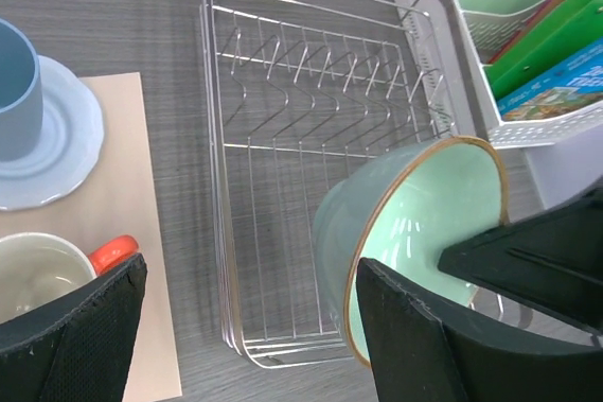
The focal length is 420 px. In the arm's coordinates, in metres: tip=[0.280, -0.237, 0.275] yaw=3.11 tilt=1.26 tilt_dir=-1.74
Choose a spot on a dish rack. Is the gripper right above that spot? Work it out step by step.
Dish rack: at (321, 81)
Spot straight below the gripper: (149, 328)
Gap right in the picture ≈ 0.185 m
Gap up in the picture ≈ 0.310 m
Picture right, in the arm's axes = (cos(yaw), sin(yaw)) = (cos(3.11), sin(3.11)) = (-1.000, 0.032)
Picture up, in the arm's axes = (-sin(yaw), cos(yaw)) = (-0.032, -1.000)
Move = gap right × picture right + gap up × picture up = 0.185 × (-1.000, 0.032) + 0.310 × (-0.032, -1.000) = (-0.195, -0.304) m
Target = tip + move = (0.280, -0.237) + (-0.195, -0.304) = (0.085, -0.541) m
Distance to move = √((-0.195)² + (-0.304)²) = 0.361 m
Lined up (within 0.02 m)? 0.361 ≥ 0.02, so no
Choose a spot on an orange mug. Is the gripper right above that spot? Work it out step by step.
Orange mug: at (24, 269)
Spot straight below the gripper: (149, 328)
Gap right in the picture ≈ -0.100 m
Gap up in the picture ≈ 0.039 m
Picture right, in the arm's axes = (cos(yaw), sin(yaw)) = (cos(3.11), sin(3.11)) = (-1.000, 0.032)
Picture up, in the arm's axes = (-sin(yaw), cos(yaw)) = (-0.032, -1.000)
Move = gap right × picture right + gap up × picture up = -0.100 × (-1.000, 0.032) + 0.039 × (-0.032, -1.000) = (0.099, -0.042) m
Target = tip + move = (0.280, -0.237) + (0.099, -0.042) = (0.379, -0.279) m
Distance to move = √(0.099² + (-0.042)²) = 0.108 m
Lined up (within 0.02 m)? 0.108 ≥ 0.02, so no
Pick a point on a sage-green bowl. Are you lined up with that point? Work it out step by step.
Sage-green bowl: at (420, 198)
Spot straight below the gripper: (149, 328)
Gap right in the picture ≈ 0.107 m
Gap up in the picture ≈ 0.053 m
Picture right, in the arm's axes = (cos(yaw), sin(yaw)) = (cos(3.11), sin(3.11)) = (-1.000, 0.032)
Picture up, in the arm's axes = (-sin(yaw), cos(yaw)) = (-0.032, -1.000)
Move = gap right × picture right + gap up × picture up = 0.107 × (-1.000, 0.032) + 0.053 × (-0.032, -1.000) = (-0.109, -0.050) m
Target = tip + move = (0.280, -0.237) + (-0.109, -0.050) = (0.171, -0.287) m
Distance to move = √((-0.109)² + (-0.050)²) = 0.120 m
Lined up (within 0.02 m)? 0.120 ≥ 0.02, so no
